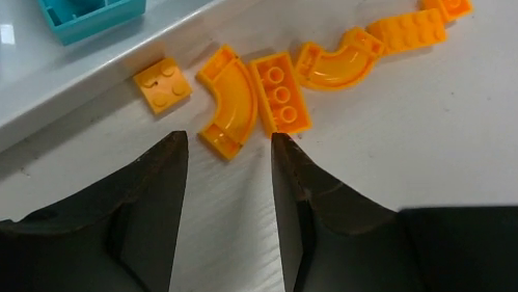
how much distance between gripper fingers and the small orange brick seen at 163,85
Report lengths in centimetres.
3.3
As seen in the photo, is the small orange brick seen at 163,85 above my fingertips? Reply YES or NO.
YES
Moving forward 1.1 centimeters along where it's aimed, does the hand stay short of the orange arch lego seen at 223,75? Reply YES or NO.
YES
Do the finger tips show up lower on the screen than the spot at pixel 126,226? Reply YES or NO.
NO
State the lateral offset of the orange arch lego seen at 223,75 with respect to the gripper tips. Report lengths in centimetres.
left: 0.4
